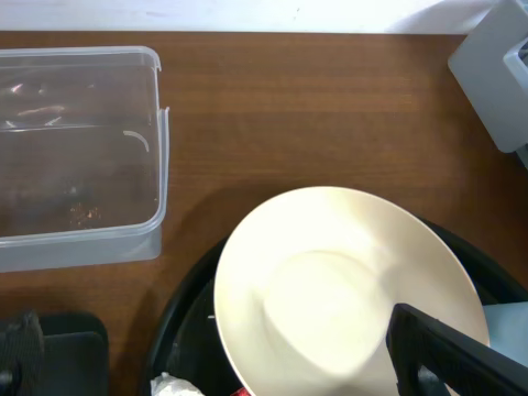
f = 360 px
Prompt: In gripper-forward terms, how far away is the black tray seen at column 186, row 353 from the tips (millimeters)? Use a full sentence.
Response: The approach-axis offset between the TCP and the black tray seen at column 186, row 353 is 139 mm.

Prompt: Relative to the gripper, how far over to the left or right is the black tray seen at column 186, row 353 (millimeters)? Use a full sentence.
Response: Compared with the fingertips, the black tray seen at column 186, row 353 sits off to the side by 26 mm to the left.

